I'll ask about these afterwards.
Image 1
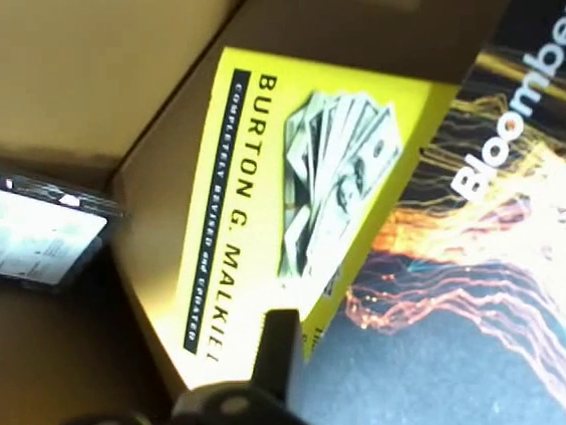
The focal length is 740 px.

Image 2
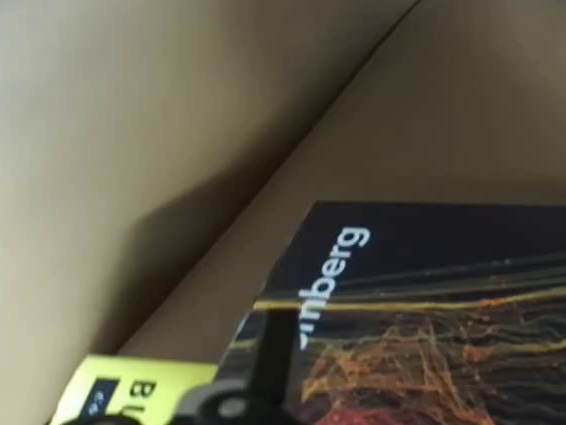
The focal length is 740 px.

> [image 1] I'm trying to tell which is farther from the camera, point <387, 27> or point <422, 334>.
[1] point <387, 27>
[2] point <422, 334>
[1] point <387, 27>
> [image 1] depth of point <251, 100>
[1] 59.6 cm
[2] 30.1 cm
[2] 30.1 cm
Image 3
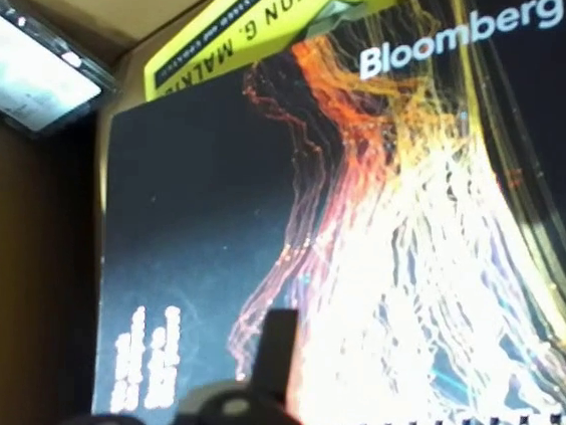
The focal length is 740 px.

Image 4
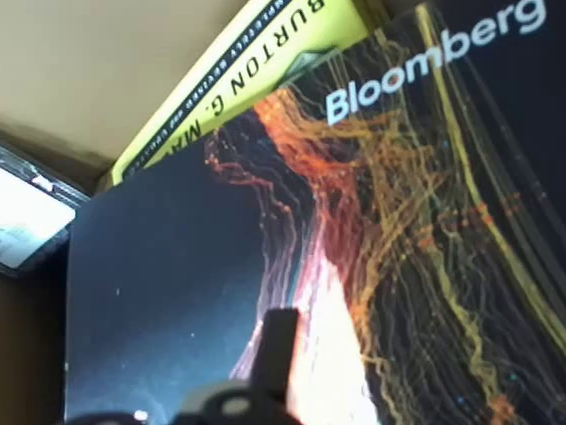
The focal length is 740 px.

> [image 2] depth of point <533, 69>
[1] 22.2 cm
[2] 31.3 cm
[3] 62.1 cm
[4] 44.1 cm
[2] 31.3 cm
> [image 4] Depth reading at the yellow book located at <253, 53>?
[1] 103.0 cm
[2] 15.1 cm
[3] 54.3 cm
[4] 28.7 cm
[4] 28.7 cm
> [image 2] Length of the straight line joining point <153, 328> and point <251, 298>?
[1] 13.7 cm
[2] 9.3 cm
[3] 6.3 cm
[3] 6.3 cm
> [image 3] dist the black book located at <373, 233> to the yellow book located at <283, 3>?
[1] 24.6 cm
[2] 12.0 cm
[2] 12.0 cm
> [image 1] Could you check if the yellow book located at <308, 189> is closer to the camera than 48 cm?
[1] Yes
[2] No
[1] Yes
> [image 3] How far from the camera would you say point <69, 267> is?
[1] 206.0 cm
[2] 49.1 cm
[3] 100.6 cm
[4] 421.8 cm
[2] 49.1 cm
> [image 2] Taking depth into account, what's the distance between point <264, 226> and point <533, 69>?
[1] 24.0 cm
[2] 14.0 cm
[2] 14.0 cm
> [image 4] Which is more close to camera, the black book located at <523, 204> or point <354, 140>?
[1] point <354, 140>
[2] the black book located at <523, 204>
[2] the black book located at <523, 204>
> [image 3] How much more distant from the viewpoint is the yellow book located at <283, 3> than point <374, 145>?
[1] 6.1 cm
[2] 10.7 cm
[1] 6.1 cm
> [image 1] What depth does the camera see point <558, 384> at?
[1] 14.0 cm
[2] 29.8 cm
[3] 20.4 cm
[3] 20.4 cm
